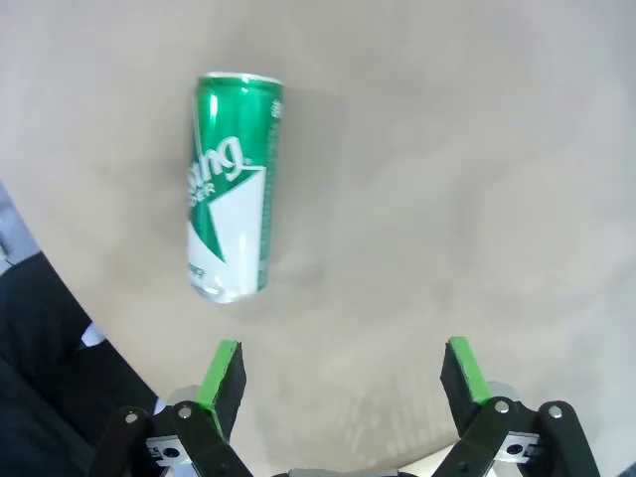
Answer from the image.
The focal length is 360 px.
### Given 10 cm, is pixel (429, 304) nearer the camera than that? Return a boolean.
false

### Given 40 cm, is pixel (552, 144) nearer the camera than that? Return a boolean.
true

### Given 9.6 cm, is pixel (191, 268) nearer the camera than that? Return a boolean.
false

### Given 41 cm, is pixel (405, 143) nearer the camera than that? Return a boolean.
true

